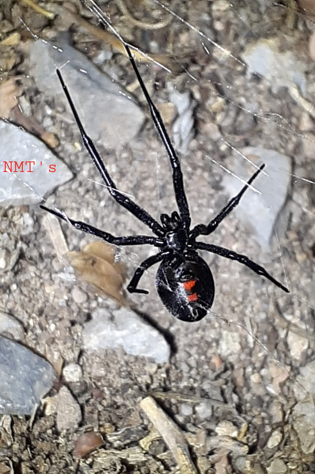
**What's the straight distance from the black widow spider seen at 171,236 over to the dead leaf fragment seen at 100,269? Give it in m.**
around 0.01 metres

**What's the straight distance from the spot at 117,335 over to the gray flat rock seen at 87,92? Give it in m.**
around 0.03 metres

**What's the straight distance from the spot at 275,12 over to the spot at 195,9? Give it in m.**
around 0.01 metres

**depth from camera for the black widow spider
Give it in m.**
around 0.11 metres

